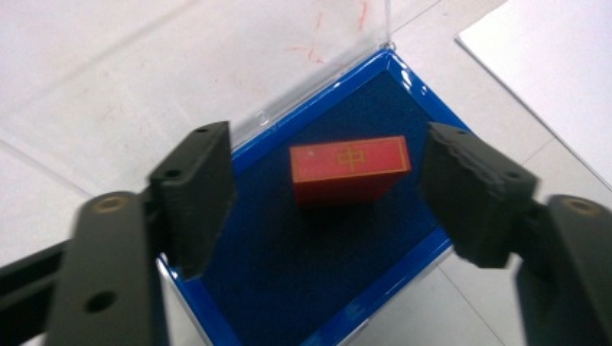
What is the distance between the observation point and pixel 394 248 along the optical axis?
120mm

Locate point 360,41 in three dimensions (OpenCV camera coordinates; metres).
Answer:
(0.028, -0.069, 0.163)

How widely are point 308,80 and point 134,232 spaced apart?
4.64 inches

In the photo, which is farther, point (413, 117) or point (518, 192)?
point (413, 117)

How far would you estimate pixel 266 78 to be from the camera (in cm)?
15.7

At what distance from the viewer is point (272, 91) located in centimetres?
15.5

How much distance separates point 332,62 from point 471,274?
11.7 cm

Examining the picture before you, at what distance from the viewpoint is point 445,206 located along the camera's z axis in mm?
83

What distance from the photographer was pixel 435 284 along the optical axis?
0.130 m

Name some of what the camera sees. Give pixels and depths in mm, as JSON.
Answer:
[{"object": "open blue case", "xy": [403, 271], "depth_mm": 117}, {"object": "red block", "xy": [350, 169], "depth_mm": 93}]

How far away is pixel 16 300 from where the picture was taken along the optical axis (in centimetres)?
5.1

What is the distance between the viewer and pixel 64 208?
0.457 ft

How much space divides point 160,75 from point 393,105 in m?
0.115

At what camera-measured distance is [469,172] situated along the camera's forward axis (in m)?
0.073

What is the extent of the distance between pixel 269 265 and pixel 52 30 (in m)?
0.169

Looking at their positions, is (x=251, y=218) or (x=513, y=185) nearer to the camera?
(x=513, y=185)

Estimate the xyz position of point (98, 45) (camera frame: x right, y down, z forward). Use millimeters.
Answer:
(-108, -67, 162)

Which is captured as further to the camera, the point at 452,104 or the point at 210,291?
the point at 452,104
